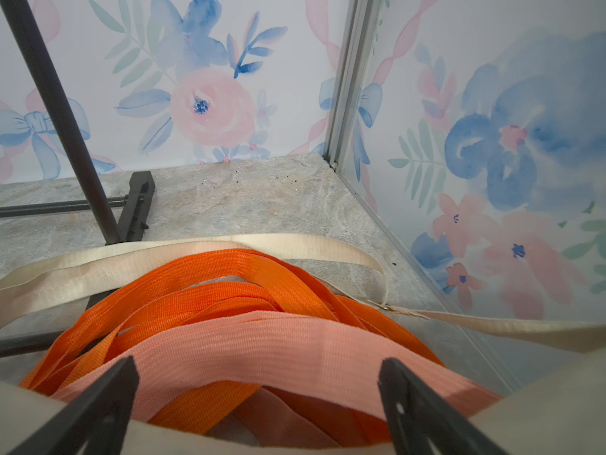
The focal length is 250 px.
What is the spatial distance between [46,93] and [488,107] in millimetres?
390

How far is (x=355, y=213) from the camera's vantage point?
393 millimetres

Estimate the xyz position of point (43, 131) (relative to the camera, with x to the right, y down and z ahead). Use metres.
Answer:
(-0.413, -0.145, 0.344)

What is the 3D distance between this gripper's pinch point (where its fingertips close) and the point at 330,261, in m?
0.232

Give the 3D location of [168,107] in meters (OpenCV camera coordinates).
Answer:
(-0.226, -0.188, 0.396)

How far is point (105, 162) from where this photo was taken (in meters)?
0.403

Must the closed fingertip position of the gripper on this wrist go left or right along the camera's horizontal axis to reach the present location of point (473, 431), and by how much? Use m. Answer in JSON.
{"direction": "right", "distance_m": 0.055}

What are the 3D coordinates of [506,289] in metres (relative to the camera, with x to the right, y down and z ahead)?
(0.203, 0.058, 0.295)

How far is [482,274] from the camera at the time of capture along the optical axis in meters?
0.316

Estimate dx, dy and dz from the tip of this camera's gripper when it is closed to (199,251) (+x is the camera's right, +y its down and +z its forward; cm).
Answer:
(-9.9, -2.6, 16.8)

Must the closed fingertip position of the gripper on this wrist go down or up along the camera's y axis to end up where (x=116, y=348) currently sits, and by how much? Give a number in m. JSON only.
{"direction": "down", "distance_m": 0.028}

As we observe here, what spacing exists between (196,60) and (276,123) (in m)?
0.166

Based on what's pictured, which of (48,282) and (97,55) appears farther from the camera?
(97,55)

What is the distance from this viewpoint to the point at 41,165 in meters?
0.368

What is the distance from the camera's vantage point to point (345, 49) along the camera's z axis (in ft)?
1.442

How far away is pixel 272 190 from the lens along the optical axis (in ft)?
1.383

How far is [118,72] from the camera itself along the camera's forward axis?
34.4cm

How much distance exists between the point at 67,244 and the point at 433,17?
0.512 m

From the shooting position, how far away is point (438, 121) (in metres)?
0.337

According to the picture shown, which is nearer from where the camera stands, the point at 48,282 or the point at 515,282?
the point at 48,282

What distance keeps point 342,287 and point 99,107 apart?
0.443 metres

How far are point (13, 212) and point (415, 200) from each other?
560 mm

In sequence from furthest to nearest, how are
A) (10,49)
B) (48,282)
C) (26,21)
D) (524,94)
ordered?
(10,49) > (524,94) > (48,282) > (26,21)

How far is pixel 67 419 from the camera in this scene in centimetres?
5.5

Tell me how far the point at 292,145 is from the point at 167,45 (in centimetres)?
26.2

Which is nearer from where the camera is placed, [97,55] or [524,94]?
[524,94]

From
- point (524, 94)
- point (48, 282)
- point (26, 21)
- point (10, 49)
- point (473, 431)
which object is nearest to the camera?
point (473, 431)
